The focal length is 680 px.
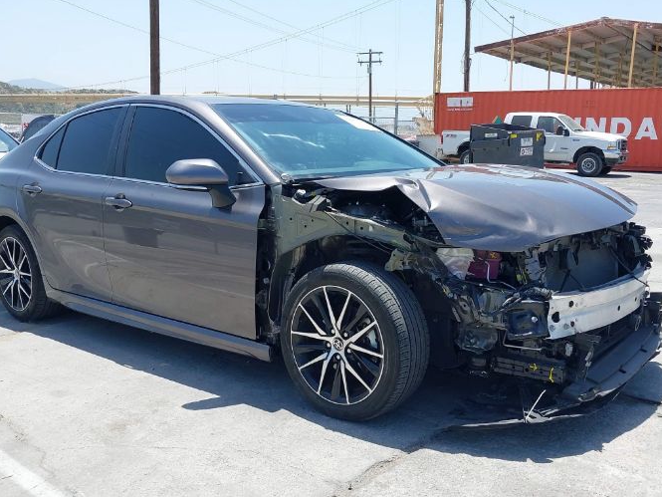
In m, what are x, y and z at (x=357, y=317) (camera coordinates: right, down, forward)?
(0.14, 0.35, 3.42)

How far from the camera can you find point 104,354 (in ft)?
15.7

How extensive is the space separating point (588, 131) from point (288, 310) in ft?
63.6

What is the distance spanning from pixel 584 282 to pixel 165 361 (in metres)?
2.73

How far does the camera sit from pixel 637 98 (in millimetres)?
23817

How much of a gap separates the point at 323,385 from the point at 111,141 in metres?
2.34

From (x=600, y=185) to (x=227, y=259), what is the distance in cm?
243

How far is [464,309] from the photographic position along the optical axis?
319 cm

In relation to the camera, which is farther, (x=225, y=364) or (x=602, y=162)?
(x=602, y=162)

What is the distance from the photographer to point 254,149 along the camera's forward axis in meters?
3.96

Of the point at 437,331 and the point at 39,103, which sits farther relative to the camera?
the point at 39,103

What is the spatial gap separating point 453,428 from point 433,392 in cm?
63

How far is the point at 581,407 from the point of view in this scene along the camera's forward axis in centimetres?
321

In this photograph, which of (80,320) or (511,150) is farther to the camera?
(511,150)

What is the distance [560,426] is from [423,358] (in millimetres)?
834

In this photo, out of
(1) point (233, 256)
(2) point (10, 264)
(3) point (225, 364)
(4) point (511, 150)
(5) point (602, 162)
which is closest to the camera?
(1) point (233, 256)

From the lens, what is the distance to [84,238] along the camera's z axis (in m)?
4.73

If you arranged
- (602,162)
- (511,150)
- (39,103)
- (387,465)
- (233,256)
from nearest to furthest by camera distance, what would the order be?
(387,465), (233,256), (511,150), (602,162), (39,103)

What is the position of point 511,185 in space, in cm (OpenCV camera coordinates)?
(98, -34, 367)

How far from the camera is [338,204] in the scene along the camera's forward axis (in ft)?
11.9

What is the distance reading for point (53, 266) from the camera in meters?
5.09

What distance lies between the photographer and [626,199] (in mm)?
4194

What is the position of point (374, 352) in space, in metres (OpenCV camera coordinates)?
(0.22, 0.52, 3.39)
